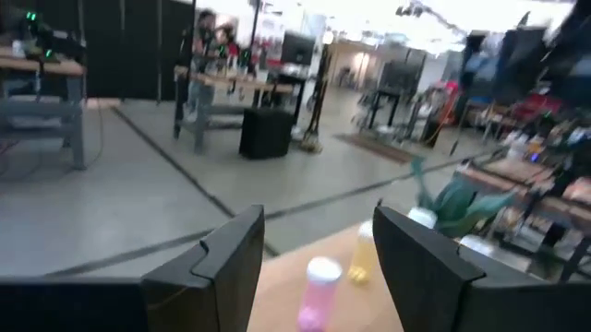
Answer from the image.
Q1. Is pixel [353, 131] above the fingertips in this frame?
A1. Yes.

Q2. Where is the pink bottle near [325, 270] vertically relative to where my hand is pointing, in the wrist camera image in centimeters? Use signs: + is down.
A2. +10.1

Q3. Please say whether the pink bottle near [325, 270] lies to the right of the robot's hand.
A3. Yes.

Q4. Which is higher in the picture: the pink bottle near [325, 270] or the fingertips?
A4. The fingertips.

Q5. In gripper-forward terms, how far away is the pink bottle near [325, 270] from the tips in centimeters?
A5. 9.8

